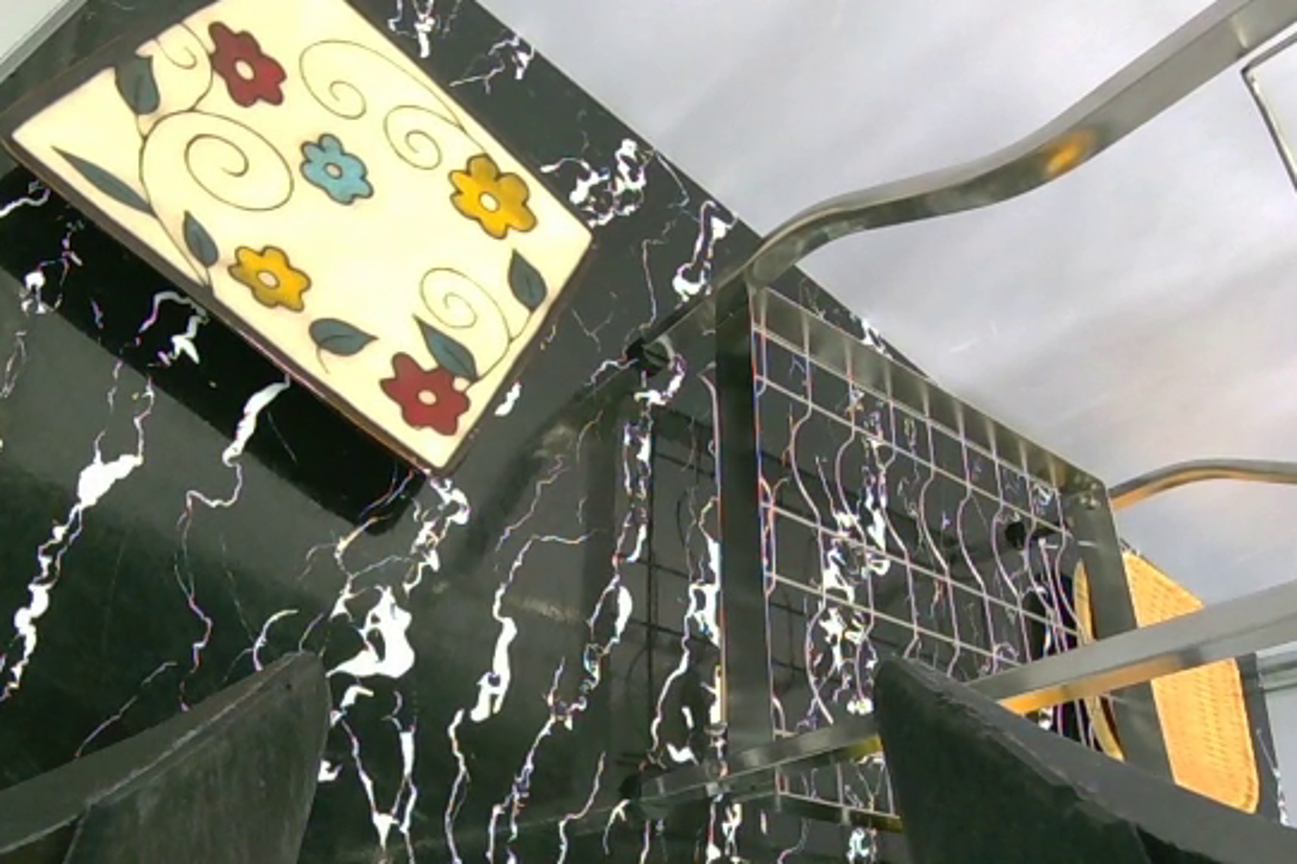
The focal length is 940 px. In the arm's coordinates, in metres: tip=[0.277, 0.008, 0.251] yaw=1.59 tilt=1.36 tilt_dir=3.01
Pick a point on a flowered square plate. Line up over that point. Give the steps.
Flowered square plate: pixel (264, 144)
Going straight down, the gripper lands at: (215, 851)
Gap right in the picture ≈ -0.042 m (measured in the arm's xy plane; from this camera angle, the point appears right of the landing spot)
Gap up in the picture ≈ 0.300 m
Picture right, in the arm's axes = (cos(yaw), sin(yaw)) = (cos(1.59), sin(1.59)) = (-0.019, 1.000)
Picture up, in the arm's axes = (-sin(yaw), cos(yaw)) = (-1.000, -0.019)
Move = gap right × picture right + gap up × picture up = -0.042 × (-0.019, 1.000) + 0.300 × (-1.000, -0.019) = (-0.299, -0.048) m
Target = tip + move = (0.277, 0.008) + (-0.299, -0.048) = (-0.022, -0.040) m
Distance to move = √((-0.299)² + (-0.048)²) = 0.303 m
Lined up already (within 0.02 m)? 0.303 ≥ 0.02, so no
